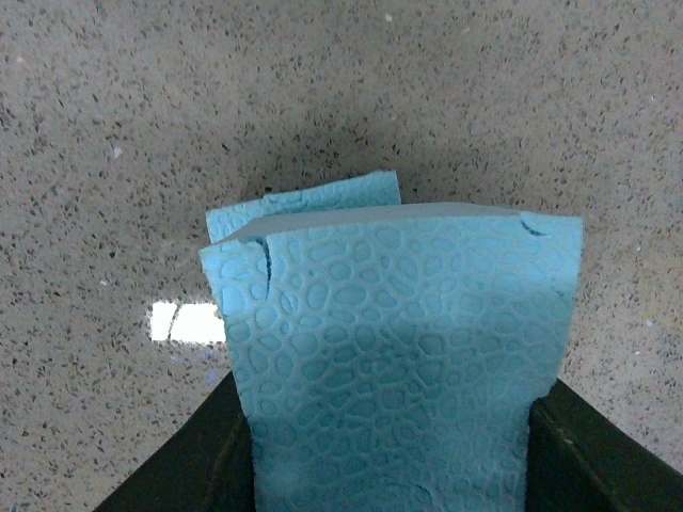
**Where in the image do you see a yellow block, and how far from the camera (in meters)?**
Not in view.

